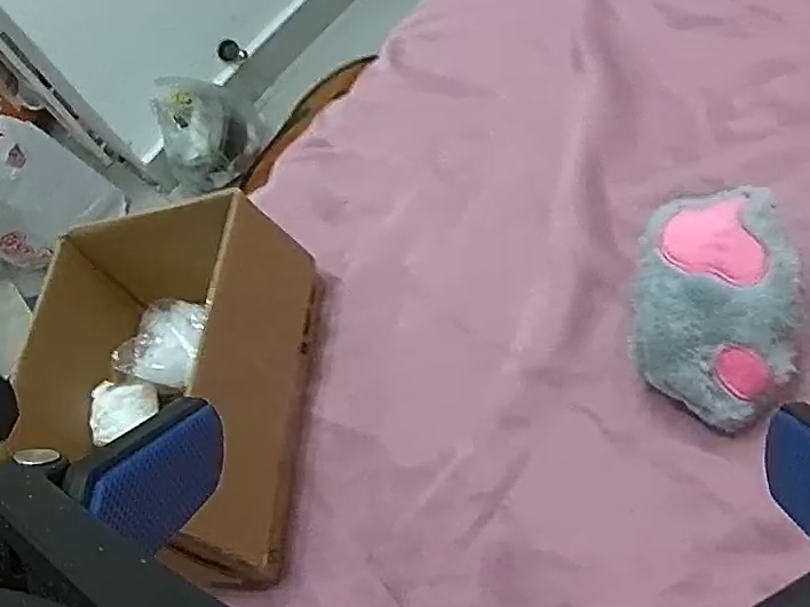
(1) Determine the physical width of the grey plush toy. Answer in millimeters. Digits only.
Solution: 65
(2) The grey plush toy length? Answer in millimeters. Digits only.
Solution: 97
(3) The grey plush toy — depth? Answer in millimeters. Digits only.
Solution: 327
